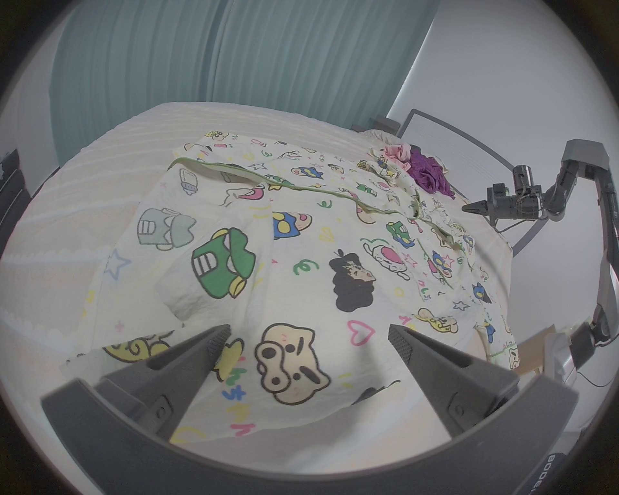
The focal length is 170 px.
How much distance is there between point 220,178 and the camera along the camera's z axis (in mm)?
177

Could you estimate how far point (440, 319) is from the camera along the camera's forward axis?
4.87 inches

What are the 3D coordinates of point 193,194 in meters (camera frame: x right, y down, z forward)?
(-0.124, -0.057, 0.154)

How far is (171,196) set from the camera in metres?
0.130

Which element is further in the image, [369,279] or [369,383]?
[369,279]

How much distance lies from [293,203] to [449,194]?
0.978m

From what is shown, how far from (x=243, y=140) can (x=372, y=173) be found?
32.0cm

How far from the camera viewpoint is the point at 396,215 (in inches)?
9.79

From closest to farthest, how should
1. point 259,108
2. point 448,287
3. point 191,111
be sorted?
point 448,287, point 191,111, point 259,108

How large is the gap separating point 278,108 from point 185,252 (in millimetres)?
1571

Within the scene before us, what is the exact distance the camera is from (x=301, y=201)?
0.188m

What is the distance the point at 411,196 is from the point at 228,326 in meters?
0.454

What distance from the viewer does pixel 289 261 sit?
136 mm

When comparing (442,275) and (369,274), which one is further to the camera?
(442,275)

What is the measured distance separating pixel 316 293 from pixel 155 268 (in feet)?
0.407

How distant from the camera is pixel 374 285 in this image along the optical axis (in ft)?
0.473

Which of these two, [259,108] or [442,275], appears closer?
[442,275]

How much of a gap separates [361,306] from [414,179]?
636 millimetres

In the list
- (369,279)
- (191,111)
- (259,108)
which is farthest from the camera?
(259,108)

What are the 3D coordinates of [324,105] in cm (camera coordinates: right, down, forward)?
(14.6, -128.6, 123.2)

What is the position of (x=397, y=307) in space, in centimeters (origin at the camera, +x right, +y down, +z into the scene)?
(8.1, 5.4, 13.4)

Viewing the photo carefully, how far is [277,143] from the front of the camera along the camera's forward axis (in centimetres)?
32.2

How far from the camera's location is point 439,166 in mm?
661
